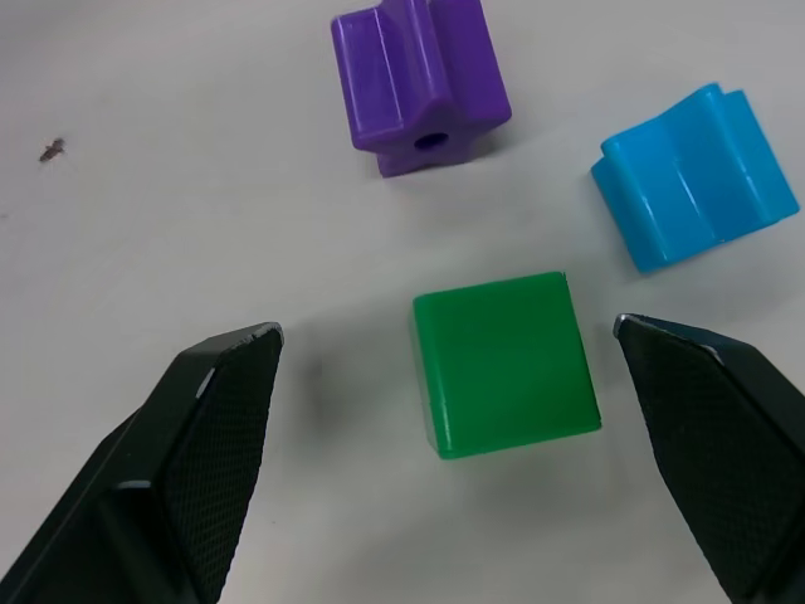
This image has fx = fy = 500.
Q1. In a horizontally flipped copy of this photo, is the green block near column 506, row 363 to the left or right of the blue block near column 692, row 174?
A1. right

Q2. Copying the photo's arrangement of the purple block near column 421, row 82 and the blue block near column 692, row 174 onto a shelf, which side would the blue block near column 692, row 174 occupy, left or right?
A2. right

